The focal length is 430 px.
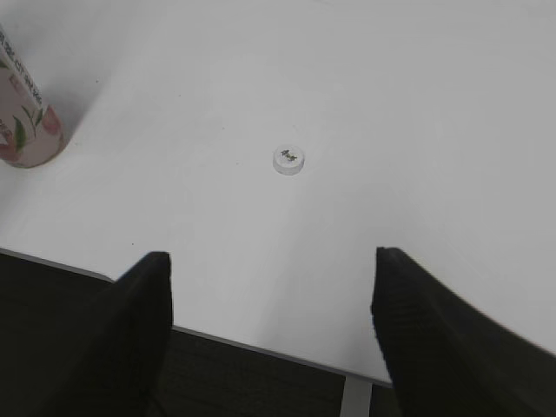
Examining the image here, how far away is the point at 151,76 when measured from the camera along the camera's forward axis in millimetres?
485

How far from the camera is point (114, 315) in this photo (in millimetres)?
84

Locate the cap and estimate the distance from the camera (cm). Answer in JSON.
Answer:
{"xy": [288, 160], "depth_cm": 42.6}

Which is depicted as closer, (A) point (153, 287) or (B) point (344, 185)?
(A) point (153, 287)

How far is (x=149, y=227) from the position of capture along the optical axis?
38.4 centimetres

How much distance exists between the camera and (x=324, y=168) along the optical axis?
42.5 cm

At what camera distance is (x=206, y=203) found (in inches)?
15.72

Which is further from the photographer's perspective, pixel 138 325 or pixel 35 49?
pixel 35 49

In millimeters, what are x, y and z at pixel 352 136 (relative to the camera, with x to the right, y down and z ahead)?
(76, -58, 448)

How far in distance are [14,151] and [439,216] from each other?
39.5 centimetres

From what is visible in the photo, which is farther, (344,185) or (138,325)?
(344,185)

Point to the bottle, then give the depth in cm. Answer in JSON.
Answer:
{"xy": [25, 122], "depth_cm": 37.4}

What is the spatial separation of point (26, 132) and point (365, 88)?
0.34 metres

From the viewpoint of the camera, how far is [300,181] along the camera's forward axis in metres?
0.42

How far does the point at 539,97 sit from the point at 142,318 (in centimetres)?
52.5

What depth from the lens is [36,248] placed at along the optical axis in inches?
14.58

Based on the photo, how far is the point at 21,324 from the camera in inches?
47.85

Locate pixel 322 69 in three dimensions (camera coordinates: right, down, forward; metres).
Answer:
(0.050, -0.144, 0.501)

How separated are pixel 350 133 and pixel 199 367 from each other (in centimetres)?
98.4
